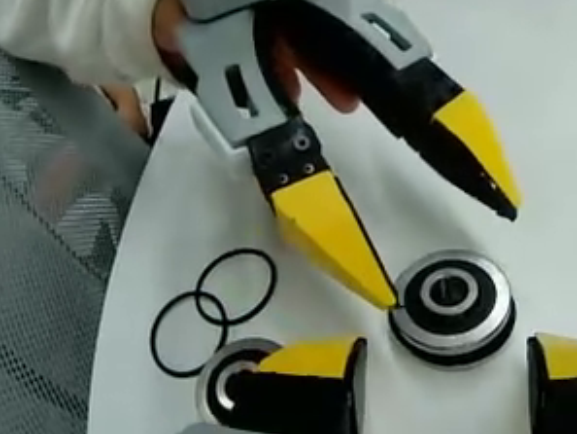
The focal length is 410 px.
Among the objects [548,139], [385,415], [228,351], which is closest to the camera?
[385,415]

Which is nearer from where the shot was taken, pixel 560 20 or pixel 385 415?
pixel 385 415

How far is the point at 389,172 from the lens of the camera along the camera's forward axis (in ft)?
0.700

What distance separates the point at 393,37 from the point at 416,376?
0.419ft

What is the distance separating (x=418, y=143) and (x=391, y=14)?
0.056 metres

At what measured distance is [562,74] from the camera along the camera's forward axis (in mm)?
228

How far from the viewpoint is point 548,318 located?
122 mm

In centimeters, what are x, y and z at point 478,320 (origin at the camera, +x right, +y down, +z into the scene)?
(5.7, 3.4, 11.7)

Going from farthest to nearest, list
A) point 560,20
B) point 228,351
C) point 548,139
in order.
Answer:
point 560,20 → point 548,139 → point 228,351

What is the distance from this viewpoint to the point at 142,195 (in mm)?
282

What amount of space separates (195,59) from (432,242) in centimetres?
12.3

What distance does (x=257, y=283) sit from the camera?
0.188m

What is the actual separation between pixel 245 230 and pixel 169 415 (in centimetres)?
10.4

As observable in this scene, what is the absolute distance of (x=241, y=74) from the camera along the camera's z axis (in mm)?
145

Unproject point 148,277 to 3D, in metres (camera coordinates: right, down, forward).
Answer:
(-0.079, 0.034, 0.216)

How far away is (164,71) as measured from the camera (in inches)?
8.04

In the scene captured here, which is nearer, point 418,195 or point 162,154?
point 418,195

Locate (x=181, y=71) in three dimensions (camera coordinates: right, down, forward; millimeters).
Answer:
(-58, -68, 194)

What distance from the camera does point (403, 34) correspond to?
14.6cm

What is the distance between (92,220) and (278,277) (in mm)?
582

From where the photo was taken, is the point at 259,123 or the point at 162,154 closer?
the point at 259,123

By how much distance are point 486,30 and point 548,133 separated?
18.5 cm

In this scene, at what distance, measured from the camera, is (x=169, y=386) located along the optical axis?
162 millimetres
